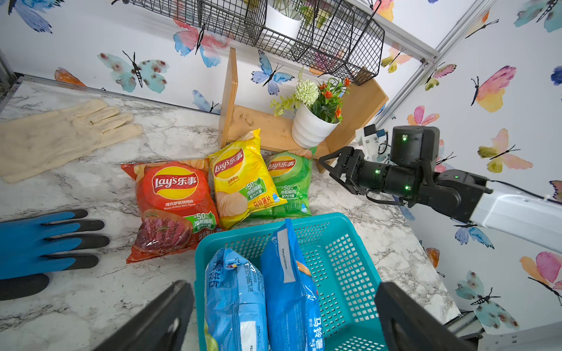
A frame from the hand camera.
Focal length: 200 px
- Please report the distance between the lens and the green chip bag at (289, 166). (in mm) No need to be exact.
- 495 millimeters
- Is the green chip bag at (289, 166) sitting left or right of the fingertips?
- right
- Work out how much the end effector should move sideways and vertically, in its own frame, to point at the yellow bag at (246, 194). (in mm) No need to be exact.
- left: 77 millimeters; down: 126 millimeters
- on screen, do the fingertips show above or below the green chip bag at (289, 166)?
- below
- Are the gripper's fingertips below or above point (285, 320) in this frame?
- above
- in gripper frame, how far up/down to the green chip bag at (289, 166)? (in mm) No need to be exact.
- down: 109 millimeters
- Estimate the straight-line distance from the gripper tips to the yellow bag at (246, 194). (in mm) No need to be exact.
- 328 millimeters
